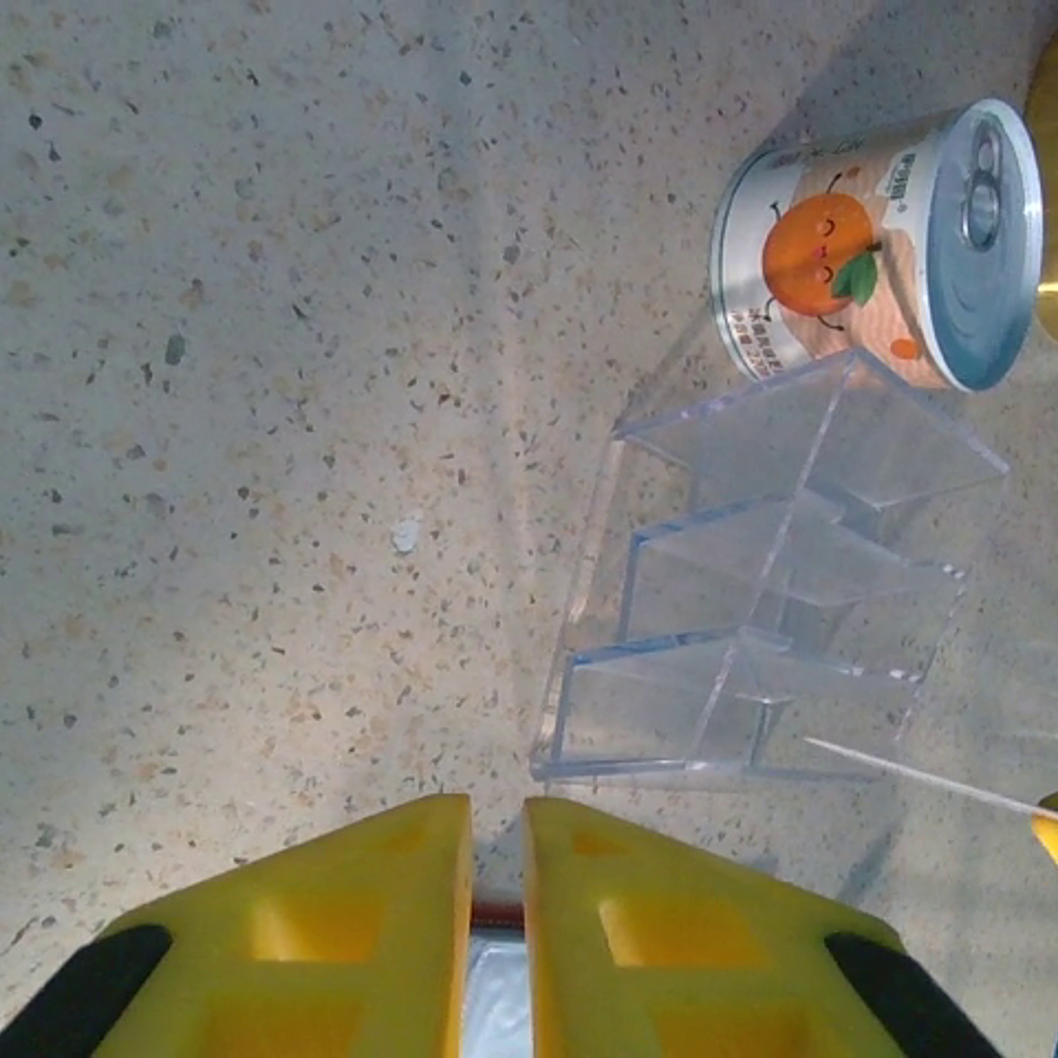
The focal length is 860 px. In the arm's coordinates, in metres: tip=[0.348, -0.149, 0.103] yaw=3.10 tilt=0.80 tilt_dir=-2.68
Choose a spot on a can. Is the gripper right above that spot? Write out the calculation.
Can: at (884, 241)
Spot straight below the gripper: (172, 666)
Offset right in the picture ≈ 0.159 m
Offset up in the picture ≈ 0.091 m
Picture right, in the arm's axes = (cos(yaw), sin(yaw)) = (cos(3.10), sin(3.10)) = (-0.999, 0.042)
Picture up, in the arm's axes = (-sin(yaw), cos(yaw)) = (-0.042, -0.999)
Move = offset right × picture right + offset up × picture up = 0.159 × (-0.999, 0.042) + 0.091 × (-0.042, -0.999) = (-0.163, -0.084) m
Goal = tip + move = (0.348, -0.149) + (-0.163, -0.084) = (0.185, -0.233) m
Length of the move = √((-0.163)² + (-0.084)²) = 0.183 m
Lined up (within 0.02 m)? 0.183 ≥ 0.02, so no
